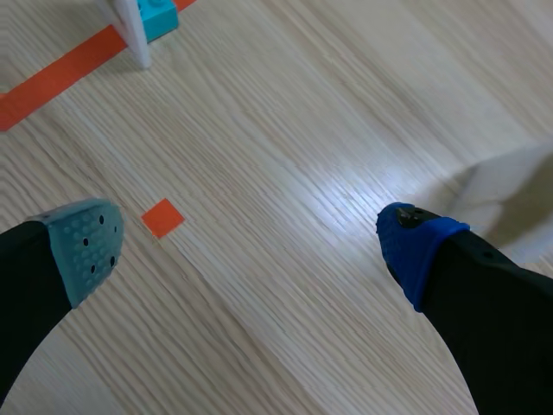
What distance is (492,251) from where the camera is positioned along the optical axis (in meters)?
0.08

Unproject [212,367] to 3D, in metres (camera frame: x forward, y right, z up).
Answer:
(0.206, -0.043, -0.099)

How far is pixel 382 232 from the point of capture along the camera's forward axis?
4.58 inches

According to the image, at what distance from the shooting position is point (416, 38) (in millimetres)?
263

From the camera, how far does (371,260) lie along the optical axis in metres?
0.23

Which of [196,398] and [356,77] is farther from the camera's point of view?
[356,77]

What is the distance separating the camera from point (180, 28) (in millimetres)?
236

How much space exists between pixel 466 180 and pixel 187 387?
0.780 ft

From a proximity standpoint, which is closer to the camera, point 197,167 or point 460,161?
point 197,167

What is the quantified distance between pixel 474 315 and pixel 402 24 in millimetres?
255

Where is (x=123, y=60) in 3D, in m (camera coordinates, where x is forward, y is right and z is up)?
(0.226, -0.107, 0.099)

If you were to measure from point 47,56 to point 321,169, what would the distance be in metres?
0.20

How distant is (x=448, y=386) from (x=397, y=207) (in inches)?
7.24

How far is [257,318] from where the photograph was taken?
0.21 meters

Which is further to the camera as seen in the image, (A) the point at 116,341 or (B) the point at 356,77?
(B) the point at 356,77

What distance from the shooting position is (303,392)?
211mm

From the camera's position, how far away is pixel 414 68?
0.26m

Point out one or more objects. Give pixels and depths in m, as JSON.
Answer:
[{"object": "blue brick", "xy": [161, 15], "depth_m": 0.215}]
